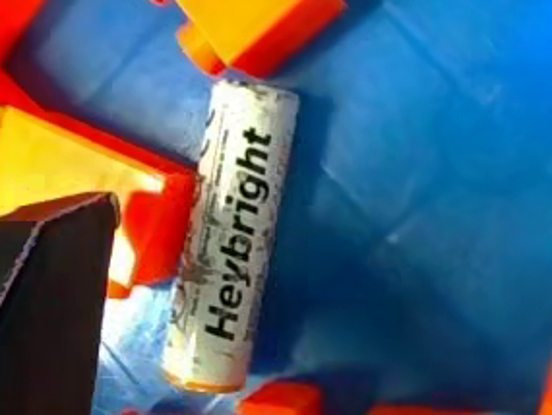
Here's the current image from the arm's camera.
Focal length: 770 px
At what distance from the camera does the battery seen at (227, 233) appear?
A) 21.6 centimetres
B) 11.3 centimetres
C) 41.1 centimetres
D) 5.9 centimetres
B) 11.3 centimetres
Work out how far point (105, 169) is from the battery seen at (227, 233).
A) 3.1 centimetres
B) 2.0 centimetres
B) 2.0 centimetres
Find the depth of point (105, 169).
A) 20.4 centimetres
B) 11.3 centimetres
B) 11.3 centimetres
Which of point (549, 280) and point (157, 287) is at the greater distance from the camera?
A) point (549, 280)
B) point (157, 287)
B) point (157, 287)
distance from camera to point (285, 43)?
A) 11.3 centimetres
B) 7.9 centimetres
A) 11.3 centimetres
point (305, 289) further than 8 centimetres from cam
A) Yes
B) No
A) Yes
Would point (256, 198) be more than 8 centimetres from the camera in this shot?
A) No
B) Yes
B) Yes
